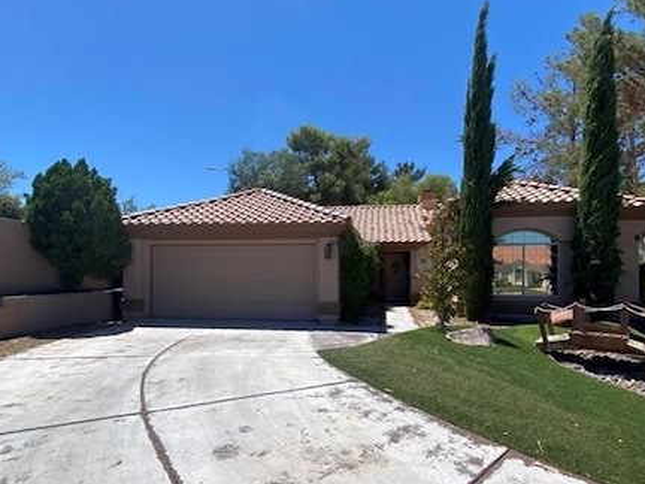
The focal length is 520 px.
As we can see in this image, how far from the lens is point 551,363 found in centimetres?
1008

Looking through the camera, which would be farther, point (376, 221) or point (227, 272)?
point (376, 221)

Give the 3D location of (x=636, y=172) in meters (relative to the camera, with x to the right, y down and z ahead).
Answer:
(13.09, -2.86, 21.99)

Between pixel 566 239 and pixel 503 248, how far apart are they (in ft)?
6.41

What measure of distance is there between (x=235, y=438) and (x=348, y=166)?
37.9m

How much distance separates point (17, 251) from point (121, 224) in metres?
2.84

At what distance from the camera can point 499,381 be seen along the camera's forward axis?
7.50 meters

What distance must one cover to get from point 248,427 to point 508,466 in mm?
2550

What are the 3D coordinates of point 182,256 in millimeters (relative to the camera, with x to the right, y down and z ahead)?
(-4228, 450, 15868)

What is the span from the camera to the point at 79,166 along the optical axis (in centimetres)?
1462

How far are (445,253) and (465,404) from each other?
612 centimetres

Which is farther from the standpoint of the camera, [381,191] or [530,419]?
[381,191]

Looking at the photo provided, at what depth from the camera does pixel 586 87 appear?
16983mm

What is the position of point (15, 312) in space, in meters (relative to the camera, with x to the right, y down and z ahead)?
(-6.91, 1.61, 11.72)

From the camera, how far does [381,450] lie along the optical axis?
479 centimetres

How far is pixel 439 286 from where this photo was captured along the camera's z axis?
1202cm

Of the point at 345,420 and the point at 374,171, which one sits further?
the point at 374,171

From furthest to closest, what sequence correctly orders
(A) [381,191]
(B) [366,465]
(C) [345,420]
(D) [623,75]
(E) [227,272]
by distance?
(A) [381,191], (D) [623,75], (E) [227,272], (C) [345,420], (B) [366,465]

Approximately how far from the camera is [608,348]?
1009 centimetres

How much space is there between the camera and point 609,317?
1523 cm

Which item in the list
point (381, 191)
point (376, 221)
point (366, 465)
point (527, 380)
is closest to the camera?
point (366, 465)

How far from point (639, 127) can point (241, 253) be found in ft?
45.7

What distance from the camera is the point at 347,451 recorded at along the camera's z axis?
4.73 metres
